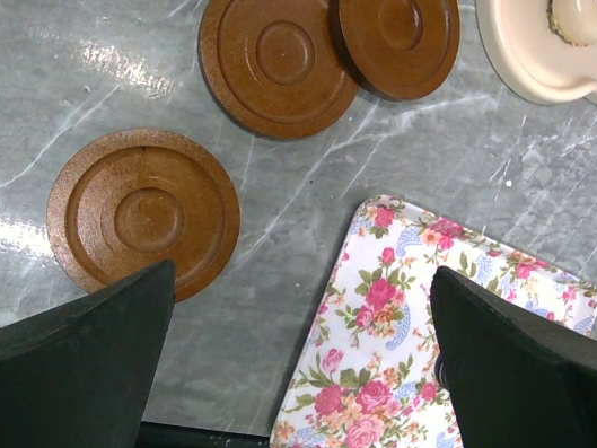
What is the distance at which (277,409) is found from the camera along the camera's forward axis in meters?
0.334

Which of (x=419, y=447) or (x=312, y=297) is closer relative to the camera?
(x=312, y=297)

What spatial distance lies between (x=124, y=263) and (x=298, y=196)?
4.75 inches

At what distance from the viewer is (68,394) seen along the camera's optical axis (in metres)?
0.089

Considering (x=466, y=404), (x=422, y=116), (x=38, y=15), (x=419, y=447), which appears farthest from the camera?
(x=419, y=447)

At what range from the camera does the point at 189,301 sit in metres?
0.298

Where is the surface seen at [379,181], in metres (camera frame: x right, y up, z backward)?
(0.062, 0.033, -0.333)

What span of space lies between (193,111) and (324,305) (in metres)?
0.165

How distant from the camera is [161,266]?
142 mm

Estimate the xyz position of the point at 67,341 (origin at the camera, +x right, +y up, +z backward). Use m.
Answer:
(-0.045, -0.023, -0.088)

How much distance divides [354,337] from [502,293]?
0.151 meters

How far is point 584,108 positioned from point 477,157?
0.434ft

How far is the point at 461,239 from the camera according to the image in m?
0.364

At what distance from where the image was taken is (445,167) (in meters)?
0.352

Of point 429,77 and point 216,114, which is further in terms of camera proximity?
point 429,77

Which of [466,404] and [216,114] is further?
[216,114]

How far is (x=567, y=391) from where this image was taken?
0.216 feet

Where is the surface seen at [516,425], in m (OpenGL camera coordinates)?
(0.042, -0.039, -0.083)

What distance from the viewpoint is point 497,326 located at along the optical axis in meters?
0.092

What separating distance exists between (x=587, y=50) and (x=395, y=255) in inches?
10.15

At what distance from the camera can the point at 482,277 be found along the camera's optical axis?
38.0 cm

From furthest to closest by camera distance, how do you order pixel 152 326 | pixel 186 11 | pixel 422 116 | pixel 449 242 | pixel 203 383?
pixel 449 242
pixel 422 116
pixel 203 383
pixel 186 11
pixel 152 326

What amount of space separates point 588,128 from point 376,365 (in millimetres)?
299
